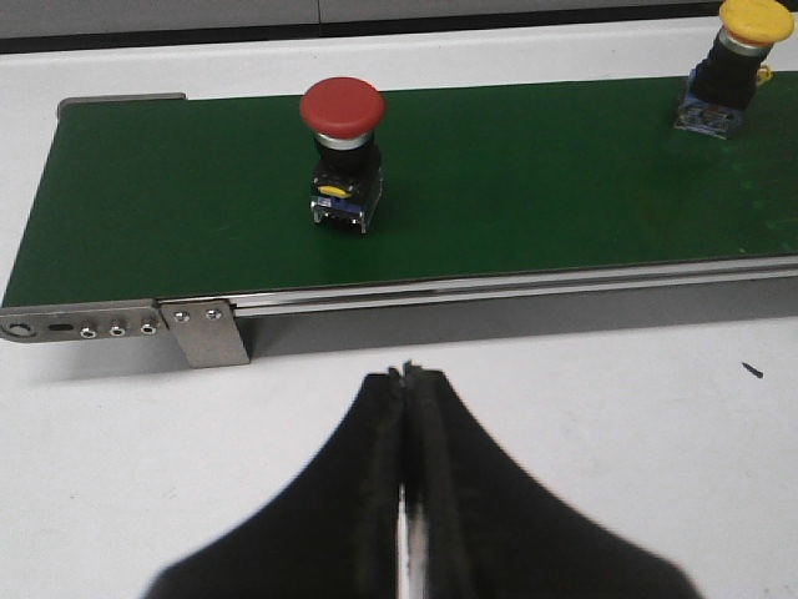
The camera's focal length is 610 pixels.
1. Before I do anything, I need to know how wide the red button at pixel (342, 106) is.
That'd be about 3.6 cm.
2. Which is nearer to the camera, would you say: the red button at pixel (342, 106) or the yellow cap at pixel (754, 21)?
The red button is the nearer one.
